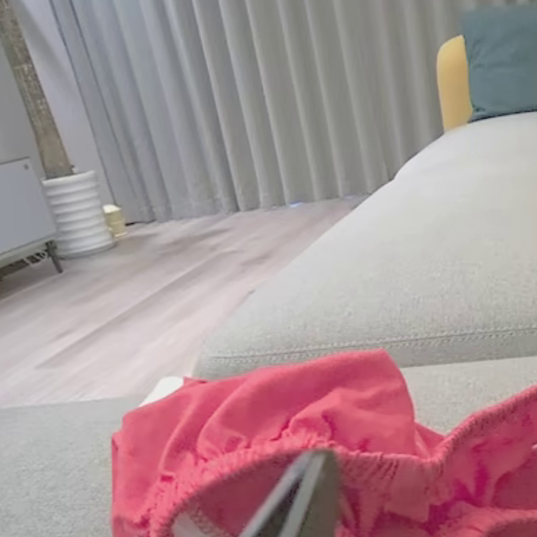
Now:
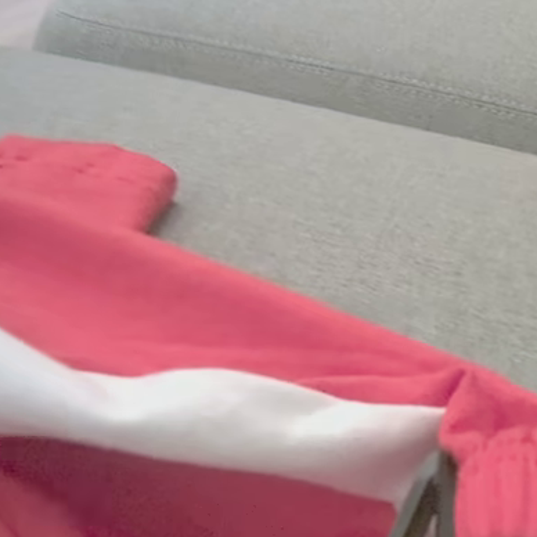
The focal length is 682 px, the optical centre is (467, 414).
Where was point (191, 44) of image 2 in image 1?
[311, 352]
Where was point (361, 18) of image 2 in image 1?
[427, 299]
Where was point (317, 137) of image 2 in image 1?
[444, 381]
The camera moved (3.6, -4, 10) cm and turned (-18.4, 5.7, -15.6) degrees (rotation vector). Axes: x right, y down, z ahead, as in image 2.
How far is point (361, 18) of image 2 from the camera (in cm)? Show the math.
Match in image 1: (427, 299)
Lens distortion: small
With the camera's turn undone = (427, 299) rotated by (18.4, -5.7, 15.6) degrees = (419, 34)
Disparity in x = 419 - 361 = 58 px
Pixels from centre = 419 - 467 = -48 px
Depth = (focal length * move right - pixels from centre * move ahead) / disparity = (682 * 3.6 - (-48) * 10) / 58 = (2455.2 - (-480)) / 58 = 2935.2 / 58 = 50.6 cm
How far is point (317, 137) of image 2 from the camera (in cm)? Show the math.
Match in image 1: (444, 381)
Lens distortion: small
With the camera's turn undone = (444, 381) rotated by (18.4, -5.7, 15.6) degrees = (414, 136)
Disparity in x = 414 - 317 = 97 px
Pixels from centre = 414 - 467 = -53 px
Depth = (focal length * move right - pixels from centre * move ahead) / disparity = (682 * 3.6 - (-53) * 10) / 97 = (2455.2 - (-530)) / 97 = 2985.2 / 97 = 30.8 cm
